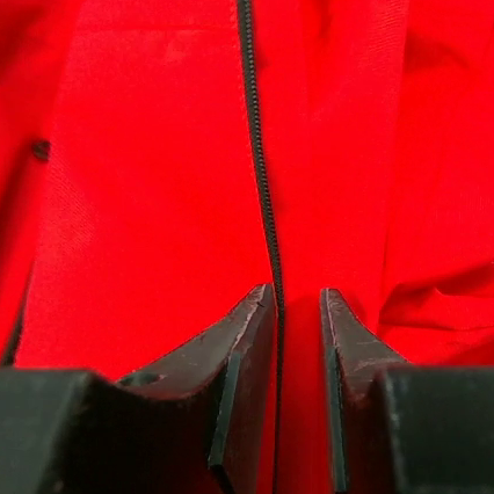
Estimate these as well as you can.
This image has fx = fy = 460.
Q: I want to know how far the dark zipper at column 249, row 100 is from the camera. Measure in cm.
A: 16
Q: Would you need to slide right to line up with the dark zipper at column 249, row 100? Answer yes or no.
A: No
